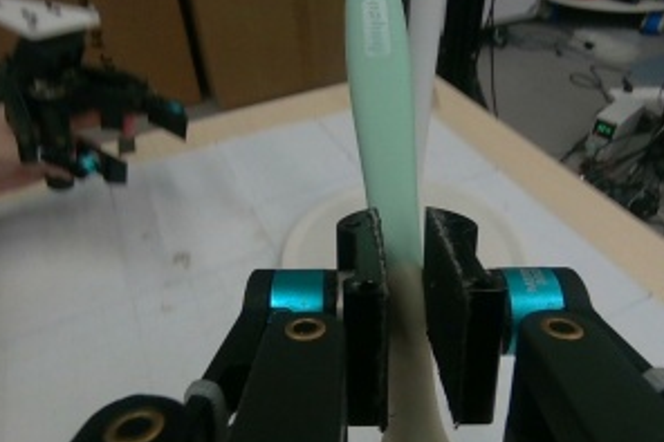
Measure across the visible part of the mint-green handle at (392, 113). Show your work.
Physical span ≈ 1.4 cm
Edge pixels: (354, 117), (414, 111)
Apparent span = √((414 − 354)² + (117 − 111)²) = 60 px
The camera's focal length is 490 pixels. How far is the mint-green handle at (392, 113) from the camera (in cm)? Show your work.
Distance from the camera = focal length × physical span ÷ apparent span = 490 × 1.4 ÷ 60 = 11.4 cm
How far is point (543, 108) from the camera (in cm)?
193.7
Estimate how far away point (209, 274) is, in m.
0.421
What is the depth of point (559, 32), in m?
2.492
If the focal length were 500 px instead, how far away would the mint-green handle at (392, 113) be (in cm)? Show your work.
Distance from the camera = focal length × physical span ÷ apparent span = 500 × 1.4 ÷ 60 = 11.7 cm
